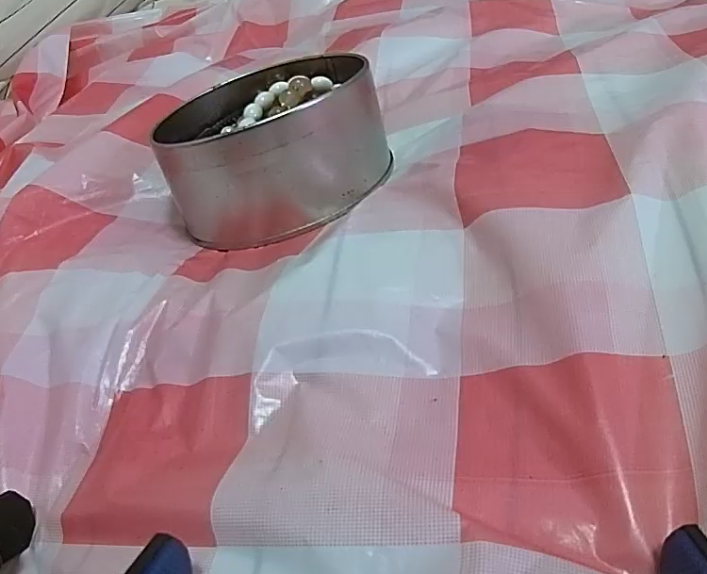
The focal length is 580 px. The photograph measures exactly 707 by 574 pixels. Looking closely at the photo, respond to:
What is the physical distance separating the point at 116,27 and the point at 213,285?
50.9 cm

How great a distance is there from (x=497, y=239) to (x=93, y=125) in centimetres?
32.7

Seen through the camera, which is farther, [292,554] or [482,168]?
[482,168]

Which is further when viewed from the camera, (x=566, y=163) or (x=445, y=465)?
(x=566, y=163)

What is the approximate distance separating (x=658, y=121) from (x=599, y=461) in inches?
5.59

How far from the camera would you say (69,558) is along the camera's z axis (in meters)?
0.13

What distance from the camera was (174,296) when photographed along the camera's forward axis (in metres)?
0.20

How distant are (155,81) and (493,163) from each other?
35.5 centimetres

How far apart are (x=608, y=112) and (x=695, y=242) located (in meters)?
0.09

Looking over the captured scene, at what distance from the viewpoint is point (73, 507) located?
14.3 cm

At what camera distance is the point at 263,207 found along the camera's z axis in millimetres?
218

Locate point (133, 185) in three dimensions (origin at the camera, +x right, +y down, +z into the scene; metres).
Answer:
(-0.113, -0.054, 0.280)

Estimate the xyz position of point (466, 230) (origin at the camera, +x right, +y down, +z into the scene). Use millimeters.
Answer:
(34, -18, 176)

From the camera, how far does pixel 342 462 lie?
0.13 metres

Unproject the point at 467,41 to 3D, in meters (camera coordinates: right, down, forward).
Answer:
(0.064, -0.152, 0.330)

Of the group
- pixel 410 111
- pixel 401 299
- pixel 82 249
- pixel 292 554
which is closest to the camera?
pixel 292 554

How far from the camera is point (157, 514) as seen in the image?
0.13 metres

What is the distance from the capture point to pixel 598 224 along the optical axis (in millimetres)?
158

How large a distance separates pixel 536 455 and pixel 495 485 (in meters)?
0.01

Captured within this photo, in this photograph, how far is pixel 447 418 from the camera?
0.429 feet

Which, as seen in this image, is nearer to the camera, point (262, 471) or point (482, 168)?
point (262, 471)

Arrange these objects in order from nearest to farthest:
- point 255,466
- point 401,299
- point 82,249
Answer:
point 255,466 → point 401,299 → point 82,249

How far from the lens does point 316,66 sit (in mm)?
266
